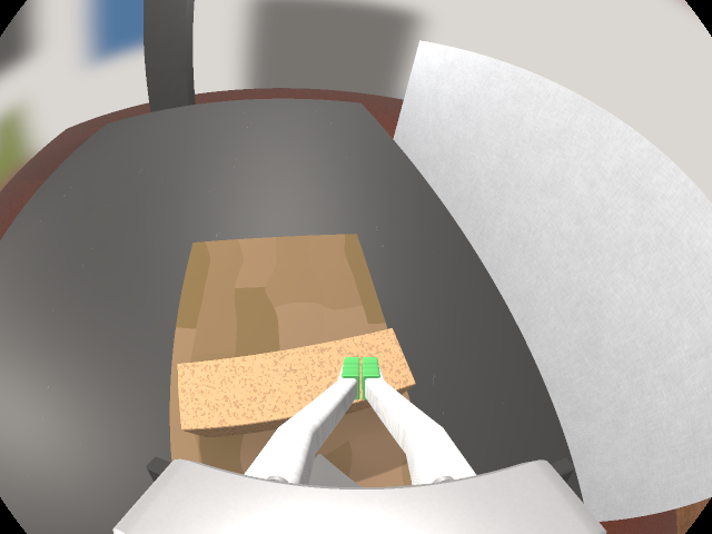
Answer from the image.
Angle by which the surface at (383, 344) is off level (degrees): 0
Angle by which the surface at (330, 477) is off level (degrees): 0
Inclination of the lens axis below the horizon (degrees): 48
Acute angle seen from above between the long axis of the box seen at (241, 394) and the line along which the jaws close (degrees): 18
